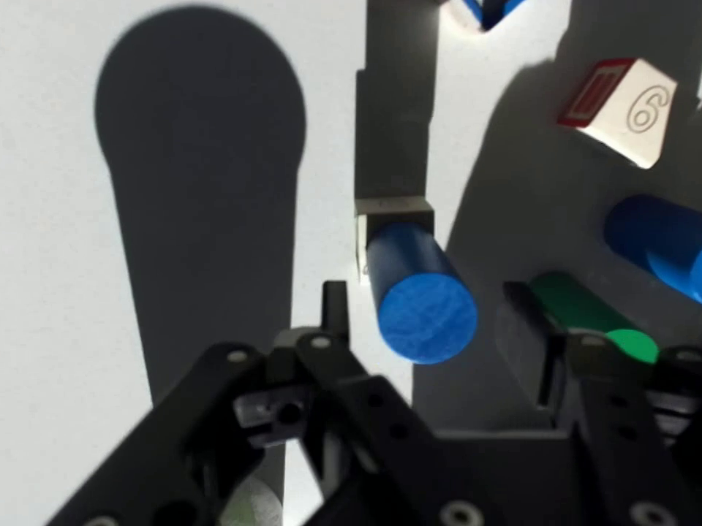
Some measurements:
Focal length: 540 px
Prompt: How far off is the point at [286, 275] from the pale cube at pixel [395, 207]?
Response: approx. 0.063 m

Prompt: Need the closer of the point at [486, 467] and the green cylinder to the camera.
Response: the point at [486, 467]

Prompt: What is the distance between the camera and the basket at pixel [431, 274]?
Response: basket not visible

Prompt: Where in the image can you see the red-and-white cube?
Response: [628, 109]

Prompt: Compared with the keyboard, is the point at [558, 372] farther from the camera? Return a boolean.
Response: not in the image

